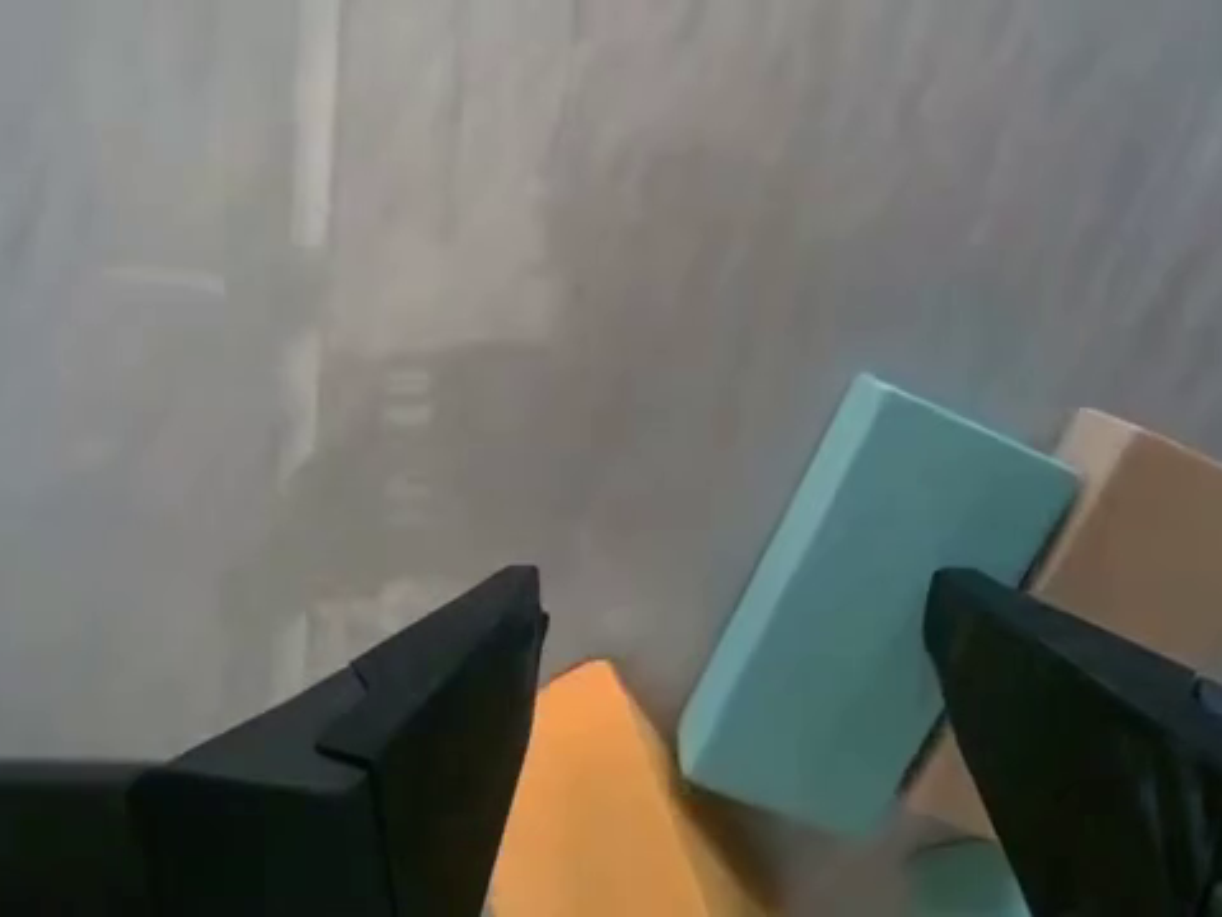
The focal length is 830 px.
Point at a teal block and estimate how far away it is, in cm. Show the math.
Pixel: (927, 495)
Endpoints: (771, 807), (970, 423)
Size in pixels = √((970 - 771)² + (807 - 423)²) = 433 px
Real size ≈ 5.6 cm
Distance = focal length · real size / size in pixels = 830 · 5.6 / 433 = 10.7 cm
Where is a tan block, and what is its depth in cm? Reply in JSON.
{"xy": [1182, 536], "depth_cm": 10.1}
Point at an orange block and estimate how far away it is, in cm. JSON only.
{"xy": [612, 854], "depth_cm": 10.7}
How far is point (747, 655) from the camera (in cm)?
10.5
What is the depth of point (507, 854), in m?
0.114
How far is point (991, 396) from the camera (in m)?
0.113
